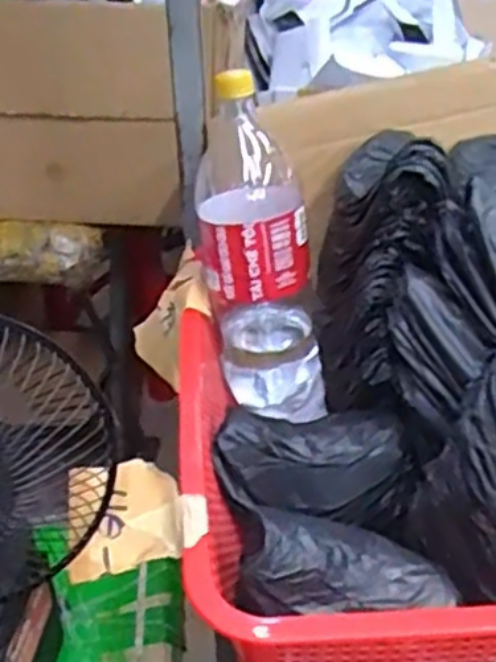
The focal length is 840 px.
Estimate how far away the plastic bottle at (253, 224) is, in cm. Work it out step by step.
Edge pixels: (235, 68), (271, 418)
Actual span ≈ 31.7 cm
Span in pixels = √((271 − 235)² + (418 − 68)²) = 352 px
Distance from the camera = focal length × actual span ÷ span in pixels = 840 × 31.7 ÷ 352 = 75.6 cm
